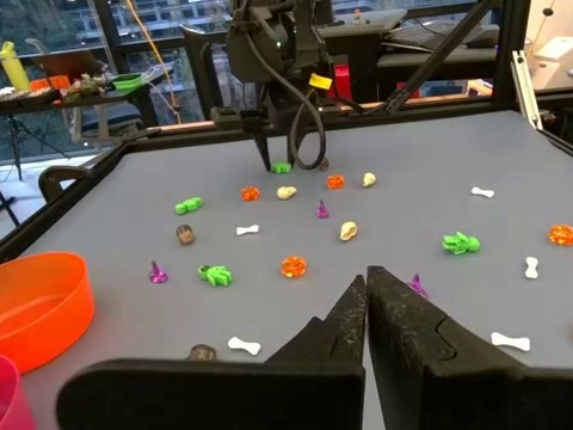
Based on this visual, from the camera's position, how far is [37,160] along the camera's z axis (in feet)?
12.033

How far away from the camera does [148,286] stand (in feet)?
1.270

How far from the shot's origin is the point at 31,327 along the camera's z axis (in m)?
0.294

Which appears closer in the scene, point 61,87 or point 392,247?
point 392,247

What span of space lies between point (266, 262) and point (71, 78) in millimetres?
2259

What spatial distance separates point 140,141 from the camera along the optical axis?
0.778 m

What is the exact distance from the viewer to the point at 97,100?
1956 millimetres

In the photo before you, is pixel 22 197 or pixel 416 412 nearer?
pixel 416 412

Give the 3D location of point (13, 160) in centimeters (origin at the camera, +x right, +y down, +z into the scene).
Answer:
(-242.3, -48.4, 364.7)

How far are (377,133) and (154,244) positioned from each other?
0.421m

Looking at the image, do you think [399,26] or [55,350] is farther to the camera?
[399,26]

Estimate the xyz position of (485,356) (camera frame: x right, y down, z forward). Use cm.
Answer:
(3.1, 2.2, 5.7)

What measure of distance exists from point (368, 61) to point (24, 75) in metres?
2.148

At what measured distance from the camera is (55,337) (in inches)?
12.33

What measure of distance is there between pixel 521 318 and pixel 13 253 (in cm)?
53.4

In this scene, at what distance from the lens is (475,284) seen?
1.036 ft

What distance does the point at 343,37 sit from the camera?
994mm

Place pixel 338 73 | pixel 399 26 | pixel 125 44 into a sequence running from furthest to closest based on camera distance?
pixel 125 44 → pixel 399 26 → pixel 338 73

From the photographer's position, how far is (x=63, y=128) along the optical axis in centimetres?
355.9

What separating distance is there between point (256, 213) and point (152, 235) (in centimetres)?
12.5

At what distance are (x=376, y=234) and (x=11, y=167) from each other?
416.5cm

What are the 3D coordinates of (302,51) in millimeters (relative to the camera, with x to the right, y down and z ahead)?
(21, -205, 487)

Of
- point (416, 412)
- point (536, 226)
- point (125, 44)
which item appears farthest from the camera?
point (125, 44)
